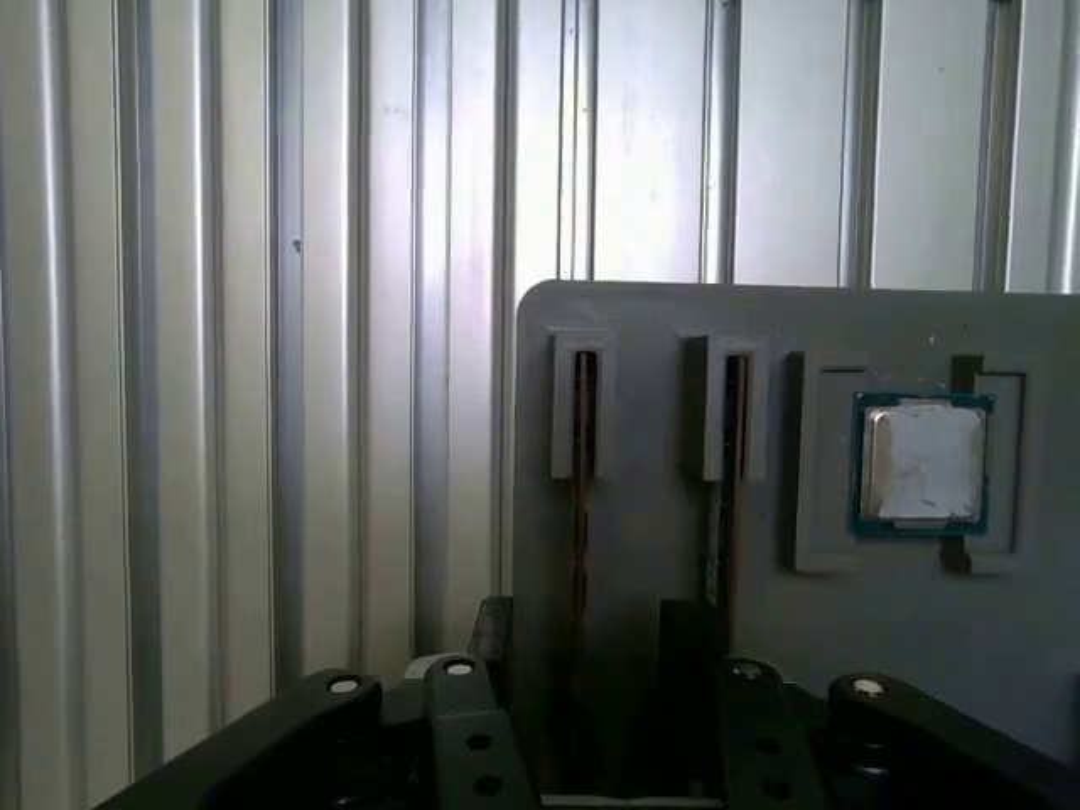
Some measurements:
Is the square processor at <920, 448> more than 3 inches in width?

no

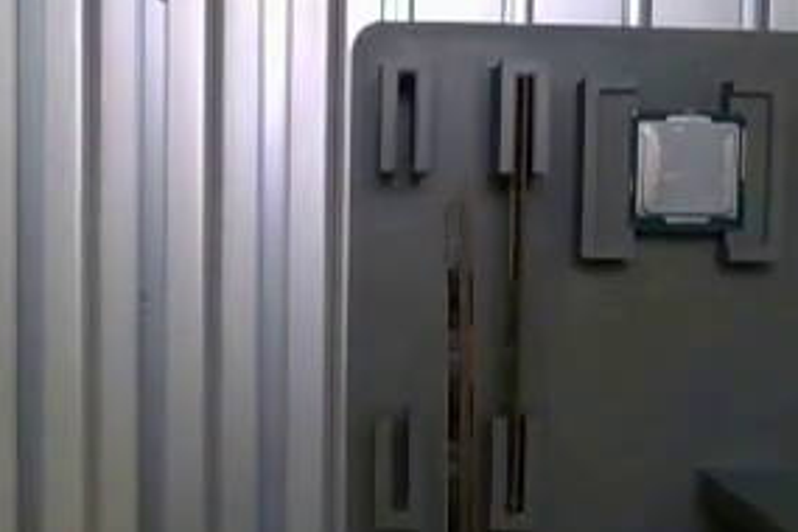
Is the square silver processor chip at <690, 155> more than 0.54 inches in width?

yes

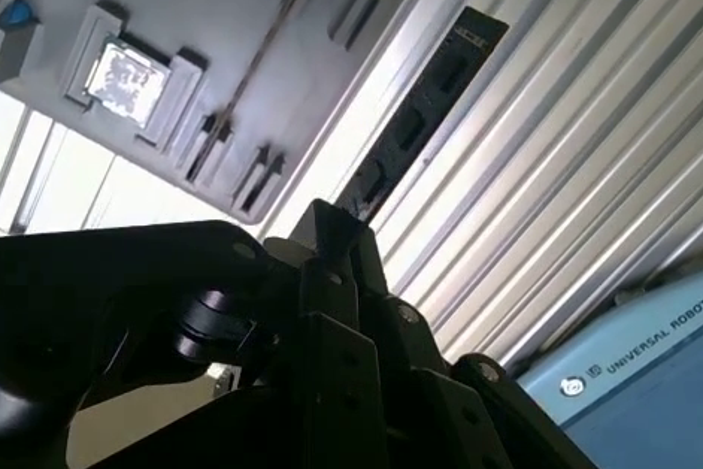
Is the small square silver processor chip at <127, 81> more than 0.7 inches in width?

yes

